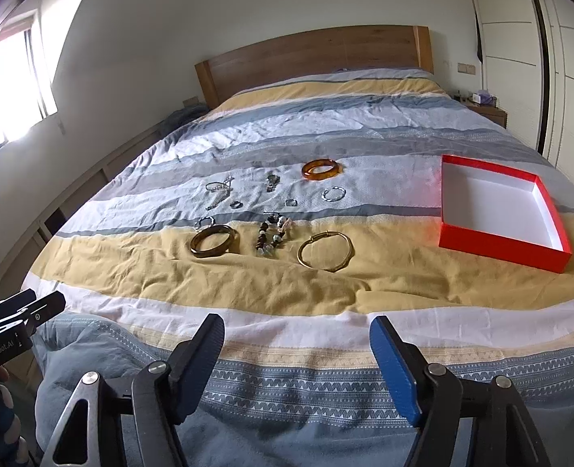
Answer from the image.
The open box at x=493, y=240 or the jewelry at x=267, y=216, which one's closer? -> The open box.
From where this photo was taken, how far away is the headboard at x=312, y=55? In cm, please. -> Around 150.5 cm.
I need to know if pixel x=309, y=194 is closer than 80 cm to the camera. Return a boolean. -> True
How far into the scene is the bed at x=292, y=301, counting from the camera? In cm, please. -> Around 26.7 cm.
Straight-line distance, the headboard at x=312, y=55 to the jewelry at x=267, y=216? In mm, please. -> Around 1722 mm.
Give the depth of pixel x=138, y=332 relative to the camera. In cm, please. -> Around 26.0 cm.
